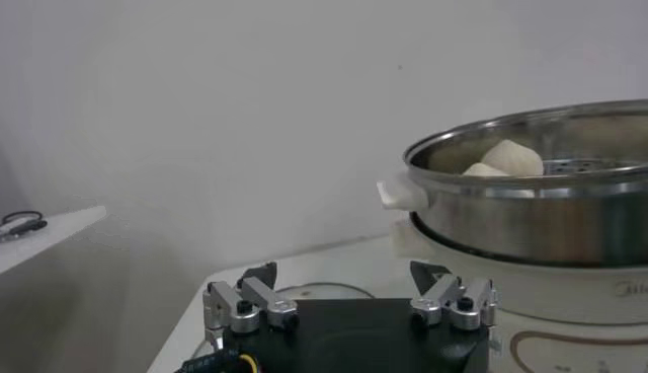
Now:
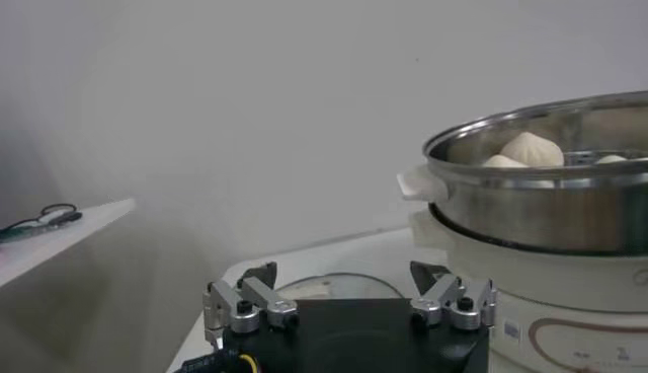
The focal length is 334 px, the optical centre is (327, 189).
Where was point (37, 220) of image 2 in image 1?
out of view
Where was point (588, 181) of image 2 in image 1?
[568, 191]
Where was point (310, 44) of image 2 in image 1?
[291, 48]
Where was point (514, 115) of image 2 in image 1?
[495, 122]
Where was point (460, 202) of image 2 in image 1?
[440, 211]
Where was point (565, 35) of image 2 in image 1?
[544, 46]
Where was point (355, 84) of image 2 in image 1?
[337, 90]
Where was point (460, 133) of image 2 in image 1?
[441, 140]
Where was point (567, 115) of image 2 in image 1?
[546, 123]
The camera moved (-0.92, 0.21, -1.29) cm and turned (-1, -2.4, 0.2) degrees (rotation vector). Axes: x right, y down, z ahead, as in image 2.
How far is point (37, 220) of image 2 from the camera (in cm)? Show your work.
Match in image 1: out of view, so can't triangulate
Estimated depth ~ 54.9 cm
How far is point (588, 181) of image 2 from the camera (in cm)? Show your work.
Match in image 1: (568, 191)
Lens distortion: small
Corrected for the turn = (568, 191) rotated by (1, 2.4, -0.2) degrees = (590, 184)
Disparity in y = 184 - 181 = 3 px, too small to triangulate
Estimated depth ~ 23.5 cm
